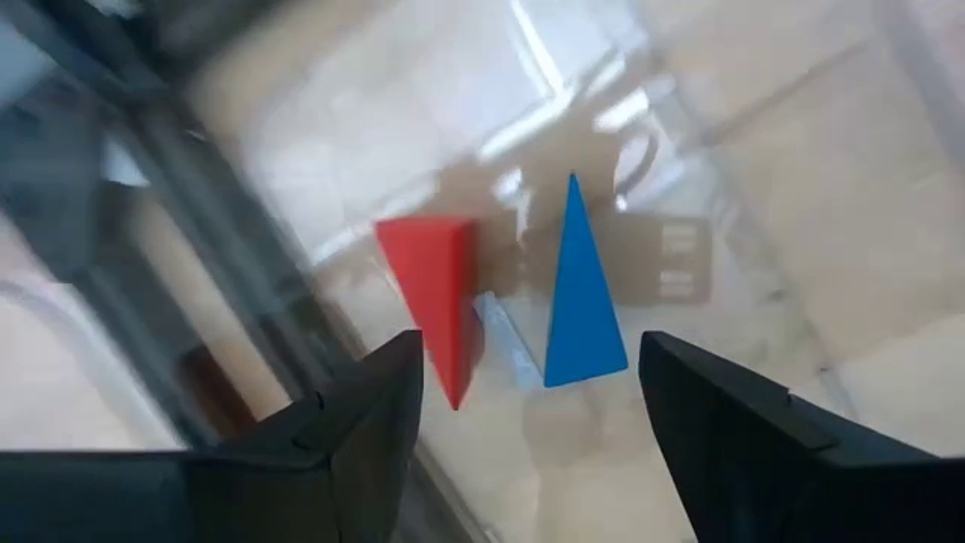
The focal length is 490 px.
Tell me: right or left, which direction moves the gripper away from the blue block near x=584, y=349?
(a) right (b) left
b
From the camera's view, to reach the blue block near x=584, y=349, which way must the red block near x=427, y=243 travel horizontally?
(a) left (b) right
b
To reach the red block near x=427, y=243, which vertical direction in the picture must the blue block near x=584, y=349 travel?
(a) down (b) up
b
